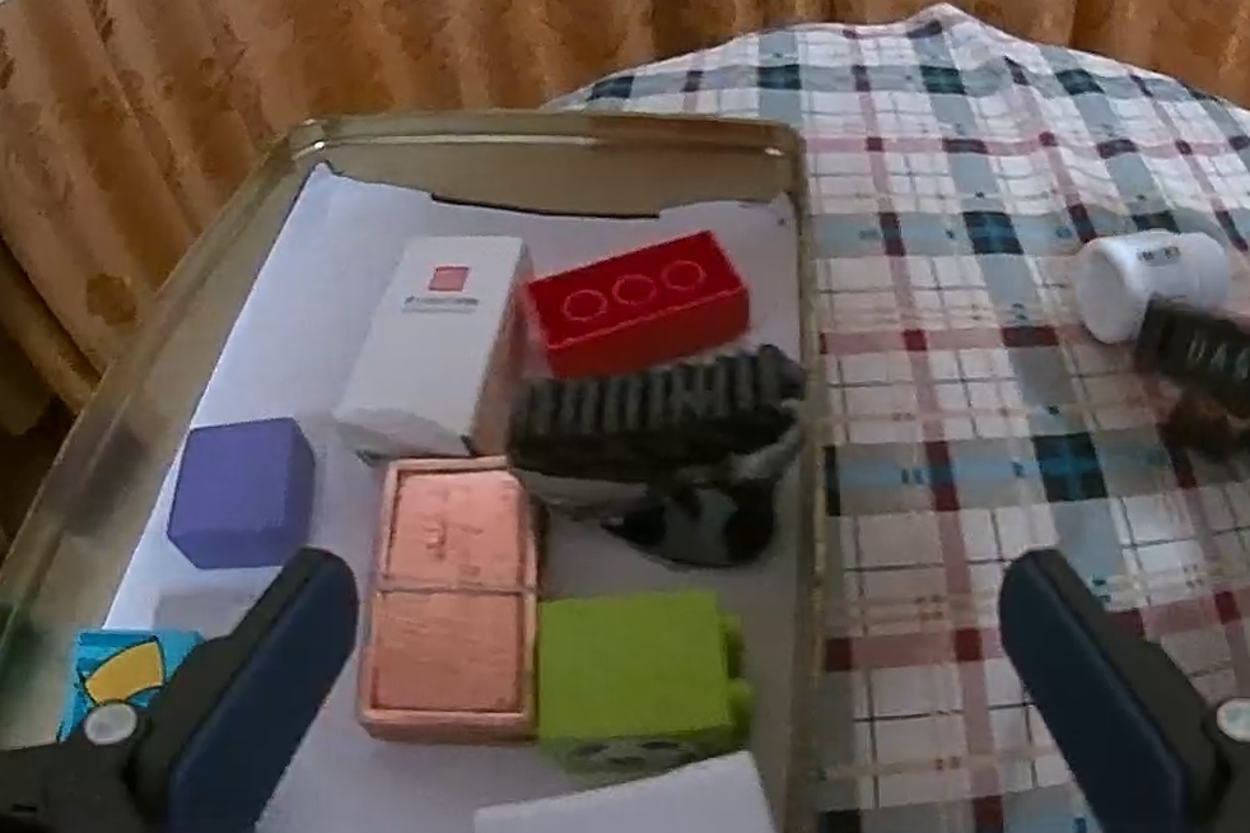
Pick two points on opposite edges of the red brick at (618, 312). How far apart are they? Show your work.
Real size ≈ 6.4 cm
Endpoints: (539, 333), (745, 280)
Size in the image = √((745 - 539)² + (333 - 280)²) = 213 px
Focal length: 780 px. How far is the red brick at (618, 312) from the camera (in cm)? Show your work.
Depth = focal length · real size / size in the image = 780 · 6.4 / 213 = 23.4 cm
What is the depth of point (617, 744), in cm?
13.8
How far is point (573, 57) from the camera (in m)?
0.62
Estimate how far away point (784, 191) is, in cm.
27.3
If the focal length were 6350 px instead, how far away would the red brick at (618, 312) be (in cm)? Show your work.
Depth = focal length · real size / size in the image = 6350 · 6.4 / 213 = 190.8 cm
